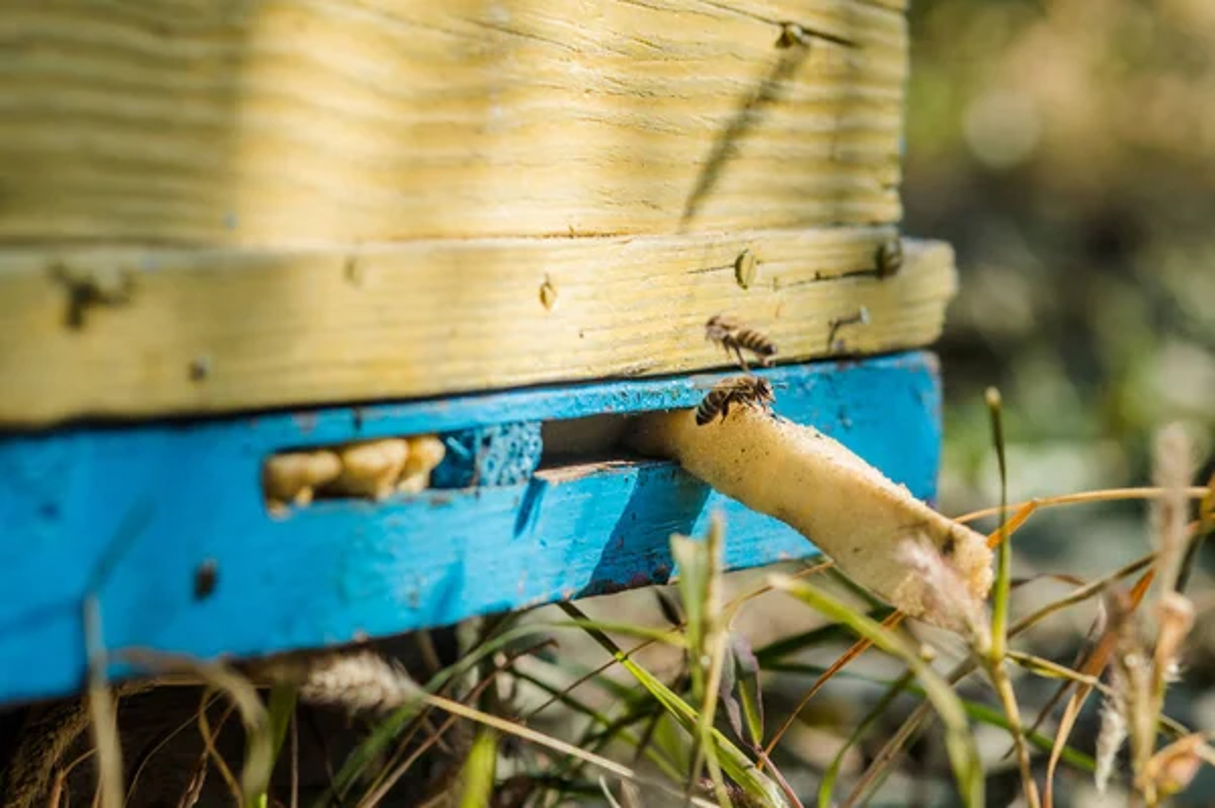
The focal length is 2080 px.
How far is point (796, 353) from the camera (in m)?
0.365
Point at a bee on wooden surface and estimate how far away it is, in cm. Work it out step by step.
Pixel: (740, 339)
Opposite edges: (705, 322), (774, 355)
Apparent size = √((774 − 705)² + (355 − 322)²) = 76 px
Physical size ≈ 1.2 cm
Distance from the camera = focal length × physical size ÷ apparent size = 2080 × 1.2 ÷ 76 = 32.8 cm
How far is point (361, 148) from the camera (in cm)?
29.6
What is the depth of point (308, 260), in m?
0.290
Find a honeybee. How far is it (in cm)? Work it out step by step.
Pixel: (734, 397)
Opposite edges: (697, 410), (770, 383)
Apparent size = √((770 − 697)² + (410 − 383)²) = 78 px
Physical size ≈ 1.3 cm
Distance from the camera = focal length × physical size ÷ apparent size = 2080 × 1.3 ÷ 78 = 34.7 cm
